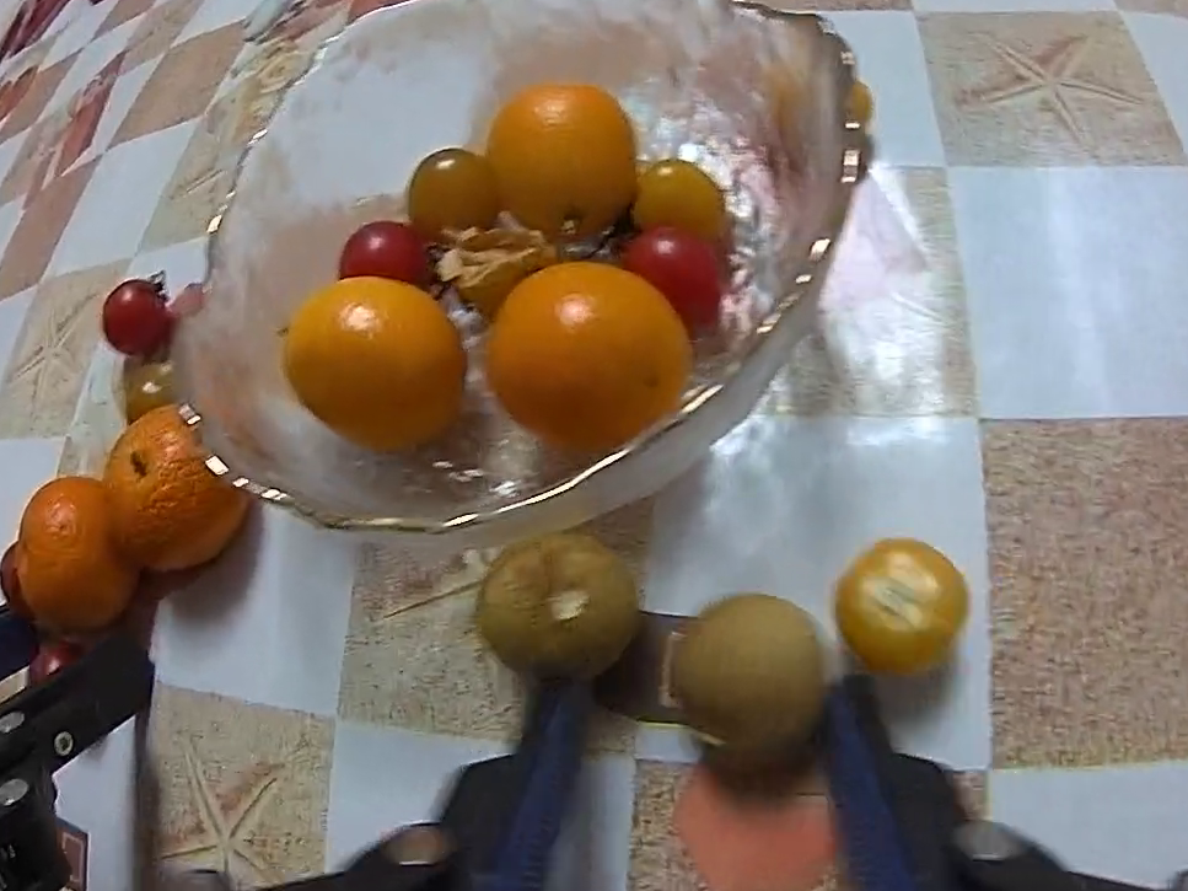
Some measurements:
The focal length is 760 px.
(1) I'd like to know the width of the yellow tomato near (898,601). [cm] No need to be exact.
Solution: Around 2 cm
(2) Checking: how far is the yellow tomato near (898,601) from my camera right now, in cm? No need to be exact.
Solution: Around 11 cm
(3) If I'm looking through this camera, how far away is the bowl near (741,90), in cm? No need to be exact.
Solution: Around 15 cm
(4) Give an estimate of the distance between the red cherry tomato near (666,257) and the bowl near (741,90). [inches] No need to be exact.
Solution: Around 2 in
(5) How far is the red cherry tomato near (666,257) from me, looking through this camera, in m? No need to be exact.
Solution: Around 0.13 m
